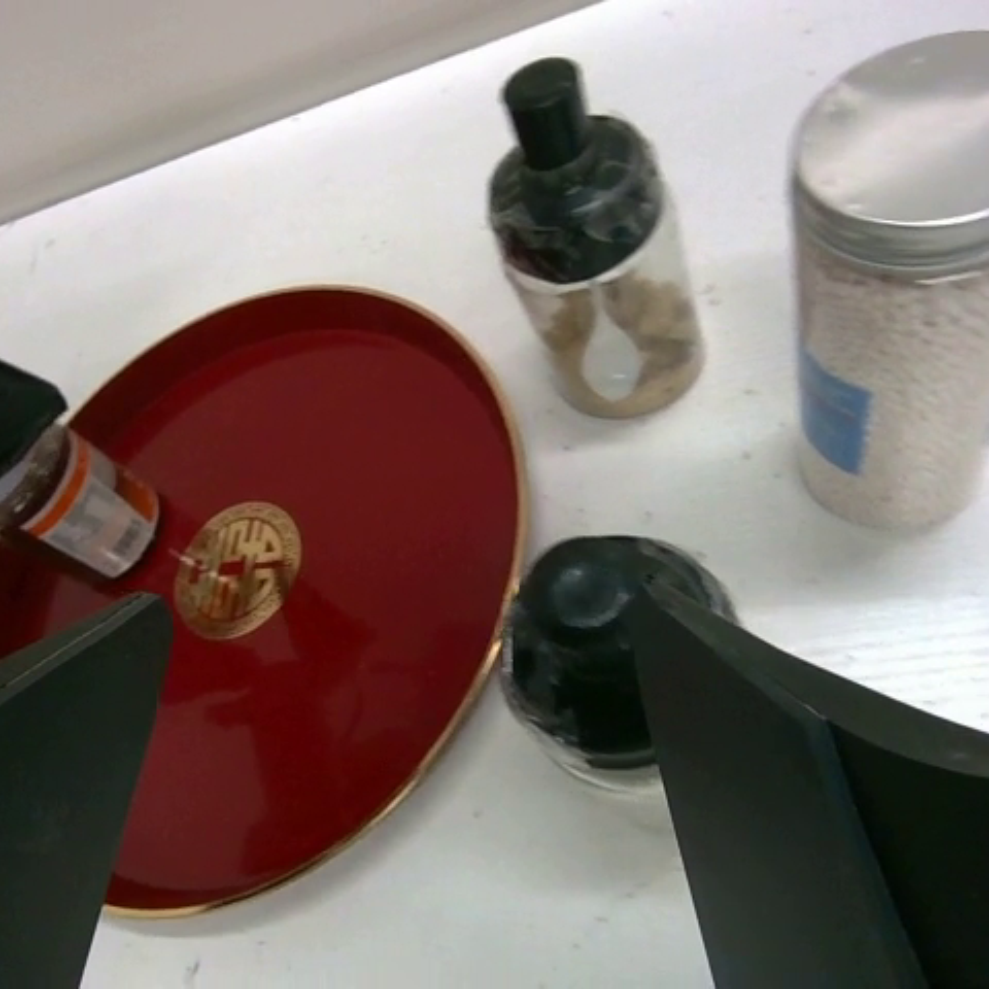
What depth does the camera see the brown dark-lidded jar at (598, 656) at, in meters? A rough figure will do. Roughly 0.17 meters.
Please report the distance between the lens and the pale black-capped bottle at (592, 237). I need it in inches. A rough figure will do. Close to 10 inches.
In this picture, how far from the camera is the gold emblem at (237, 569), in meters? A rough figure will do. It's about 0.39 meters away.
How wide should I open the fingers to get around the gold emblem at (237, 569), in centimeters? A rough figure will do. My estimate is 7 centimeters.
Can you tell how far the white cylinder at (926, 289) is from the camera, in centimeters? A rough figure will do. Depth: 18 centimeters.
